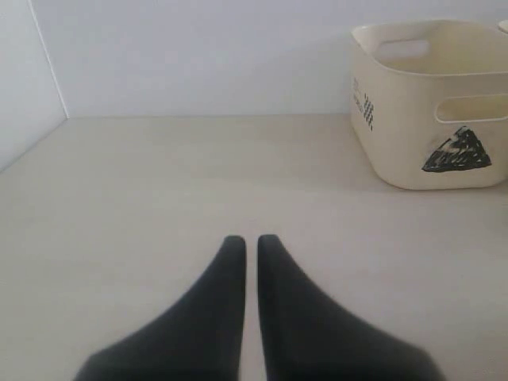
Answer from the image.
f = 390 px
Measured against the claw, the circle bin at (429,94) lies right.
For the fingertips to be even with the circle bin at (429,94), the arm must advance 10.9 in.
